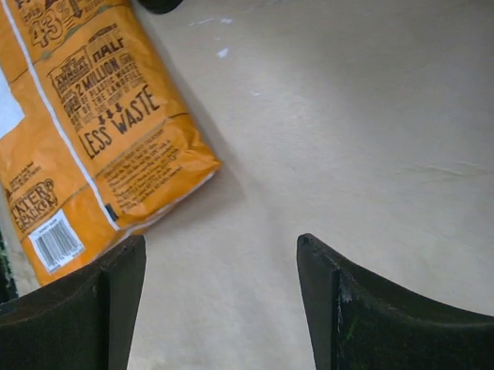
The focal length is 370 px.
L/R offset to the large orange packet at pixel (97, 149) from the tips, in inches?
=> 3.2 in left, more or less.
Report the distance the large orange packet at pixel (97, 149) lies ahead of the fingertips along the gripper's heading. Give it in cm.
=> The large orange packet at pixel (97, 149): 9.6 cm.
